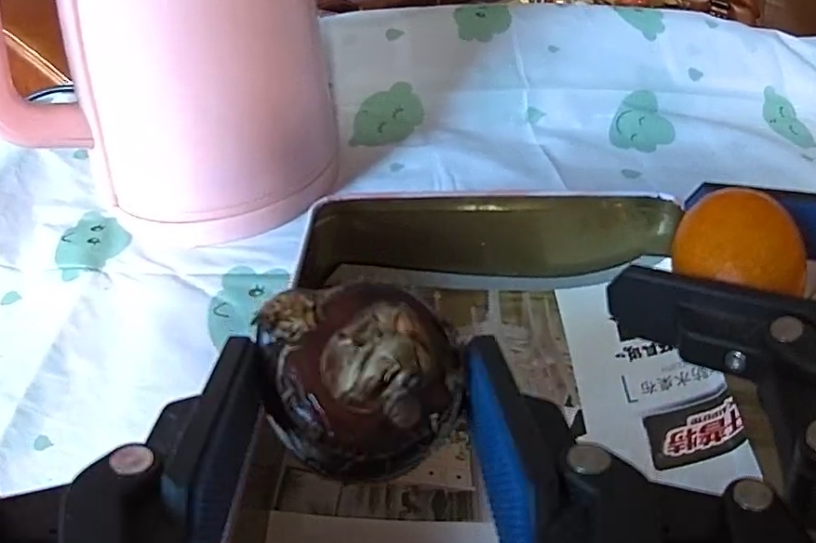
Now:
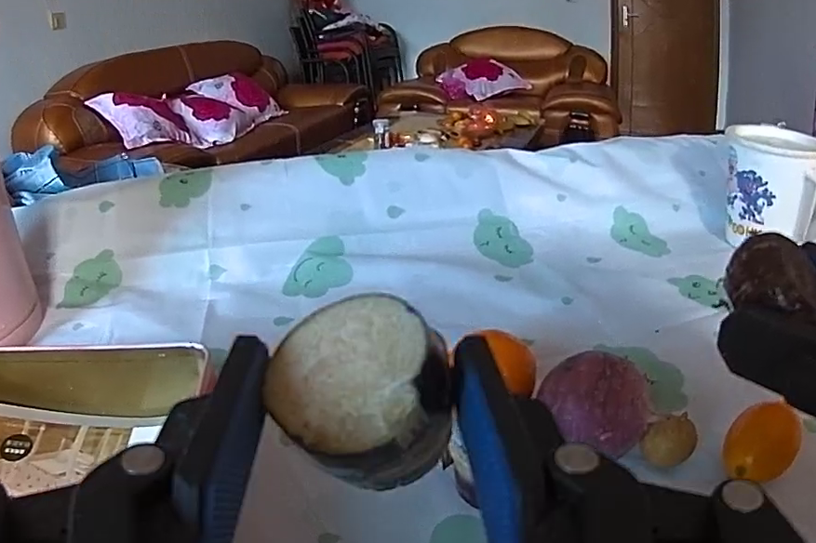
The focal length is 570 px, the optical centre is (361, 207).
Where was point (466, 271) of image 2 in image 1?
[773, 145]
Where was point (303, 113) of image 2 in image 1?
out of view
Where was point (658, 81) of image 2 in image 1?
out of view
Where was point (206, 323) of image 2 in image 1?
[557, 170]
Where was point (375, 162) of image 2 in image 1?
[672, 21]
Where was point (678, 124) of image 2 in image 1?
[809, 30]
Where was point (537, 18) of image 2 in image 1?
out of view
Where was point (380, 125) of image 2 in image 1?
out of view
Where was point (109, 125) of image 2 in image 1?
out of view
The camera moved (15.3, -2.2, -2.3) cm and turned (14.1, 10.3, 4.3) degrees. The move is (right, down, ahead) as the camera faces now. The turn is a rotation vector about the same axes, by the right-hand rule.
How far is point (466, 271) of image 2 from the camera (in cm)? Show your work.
Same point in image 1: (773, 145)
Lens distortion: too large to triangulate
Estimated depth ≈ 39.2 cm
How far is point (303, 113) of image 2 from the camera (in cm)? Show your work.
Same point in image 1: out of view, so can't triangulate
Estimated depth ≈ 330.9 cm
